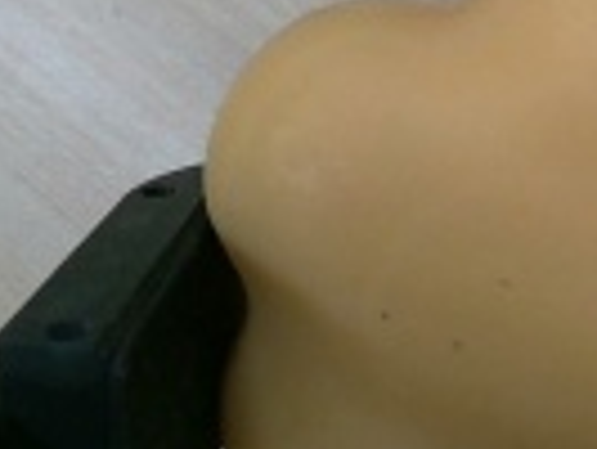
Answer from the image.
**How far is the point at <271, 101> from me, looking through this camera?
[A] 0.171 meters [B] 0.080 meters**
[B]

**Please report the distance between the lens and the point at <285, 442>.
[A] 0.087 meters [B] 0.053 meters [C] 0.239 meters [D] 0.144 meters**
[A]

**Kindly provide the distance between the point at <563, 415> and the point at <235, 352>.
[A] 0.031 meters [B] 0.114 meters [C] 0.060 meters [D] 0.219 meters**
[A]

**Range to the point at <563, 415>?
[A] 0.017 meters [B] 0.035 meters [C] 0.075 meters**
[C]

**distance camera the point at <536, 338>
[A] 0.074 meters [B] 0.109 meters**
[A]

